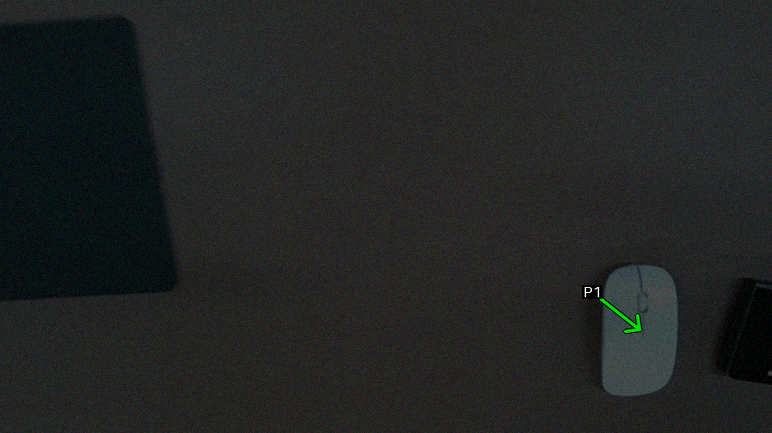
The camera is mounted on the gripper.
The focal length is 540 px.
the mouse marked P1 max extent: 11 cm
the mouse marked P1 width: 6 cm
